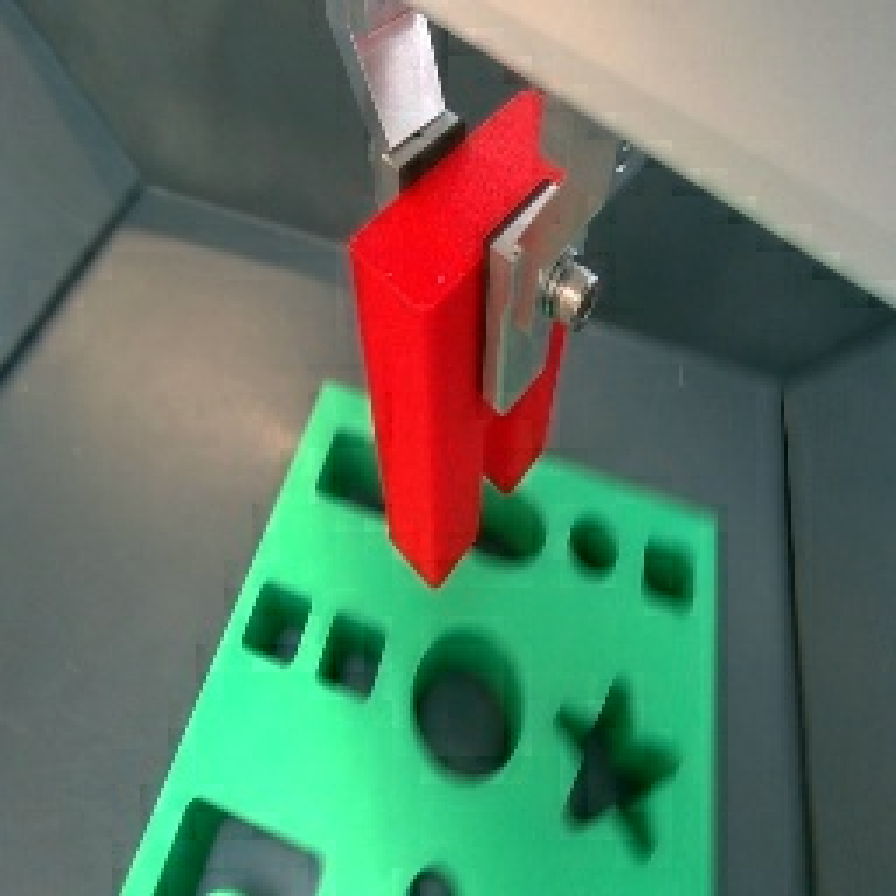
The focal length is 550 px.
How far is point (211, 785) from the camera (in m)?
0.231
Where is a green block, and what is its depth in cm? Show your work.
Position in the image: (579, 628)
Edge pixels: (222, 642), (715, 642)
Apparent size = 715 - 222 = 493 px
Physical size ≈ 23.8 cm
Distance = focal length · physical size / apparent size = 550 · 23.8 / 493 = 26.6 cm
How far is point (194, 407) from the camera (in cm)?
37.2
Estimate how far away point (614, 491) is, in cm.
29.9
